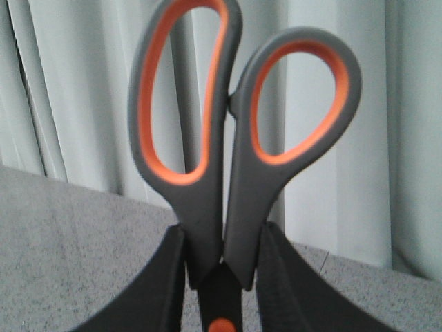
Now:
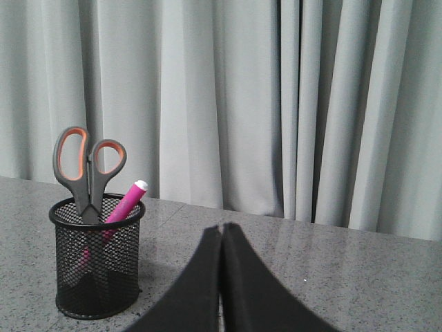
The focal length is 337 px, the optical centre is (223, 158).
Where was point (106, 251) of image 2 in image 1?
out of view
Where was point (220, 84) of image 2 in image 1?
[396, 58]
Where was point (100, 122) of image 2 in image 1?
[198, 125]
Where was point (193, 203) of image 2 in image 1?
[340, 254]
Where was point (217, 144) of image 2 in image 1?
[387, 165]
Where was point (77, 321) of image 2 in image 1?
out of view
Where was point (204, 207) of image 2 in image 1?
[361, 266]
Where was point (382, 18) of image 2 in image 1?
out of view
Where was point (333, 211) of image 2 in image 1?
out of view
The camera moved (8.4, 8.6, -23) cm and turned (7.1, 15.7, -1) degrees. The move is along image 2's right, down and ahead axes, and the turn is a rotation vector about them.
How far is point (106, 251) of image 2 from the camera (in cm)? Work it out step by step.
Match in image 1: out of view, so can't triangulate
Depth ~ 31.7 cm
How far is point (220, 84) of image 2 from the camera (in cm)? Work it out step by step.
Match in image 1: (396, 58)
Lens distortion: small
With the camera's turn undone = (396, 58) rotated by (-7.1, -15.7, 1) degrees = (290, 111)
Shift in x = 290 - 220 = 70 px
Pixels from centre = 290 - 223 = 67 px
Depth = (focal length * move right - pixels from centre * move ahead) / shift = (337 * 8.4 - 67 * (-23)) / 70 = (2830.8 - (-1541)) / 70 = 4371.8 / 70 = 62.5 cm
